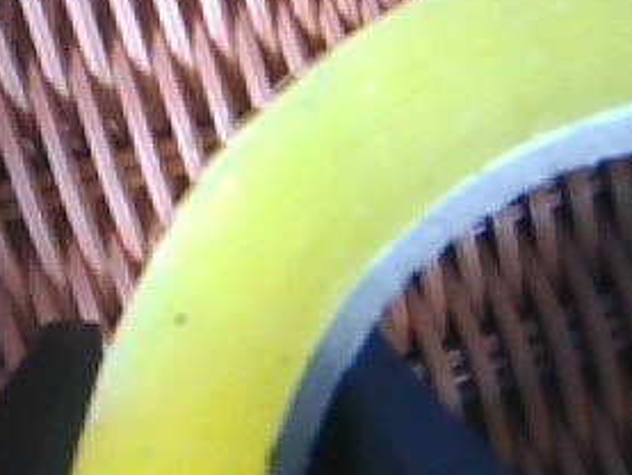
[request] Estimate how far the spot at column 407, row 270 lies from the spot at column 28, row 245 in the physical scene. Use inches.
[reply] 3.1 inches.
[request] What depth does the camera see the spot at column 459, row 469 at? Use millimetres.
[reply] 85 millimetres.
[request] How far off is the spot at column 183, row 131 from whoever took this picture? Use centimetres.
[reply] 15.3 centimetres.
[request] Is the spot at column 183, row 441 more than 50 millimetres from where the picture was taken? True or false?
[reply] True.
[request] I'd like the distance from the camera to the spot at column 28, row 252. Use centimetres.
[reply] 15.8 centimetres.
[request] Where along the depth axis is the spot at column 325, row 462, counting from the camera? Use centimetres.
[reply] 9.9 centimetres.
